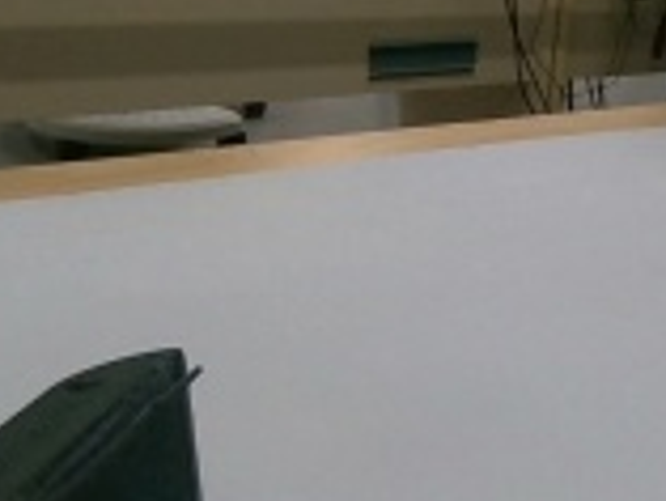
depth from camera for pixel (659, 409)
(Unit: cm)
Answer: 27.9 cm.
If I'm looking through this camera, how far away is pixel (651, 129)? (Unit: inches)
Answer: 21.6 in.
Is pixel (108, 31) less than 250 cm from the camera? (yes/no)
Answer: Yes.
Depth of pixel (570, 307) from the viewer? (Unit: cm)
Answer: 34.1 cm.
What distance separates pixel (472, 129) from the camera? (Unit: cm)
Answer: 59.1 cm.
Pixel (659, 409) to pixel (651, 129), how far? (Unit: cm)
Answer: 31.0 cm.
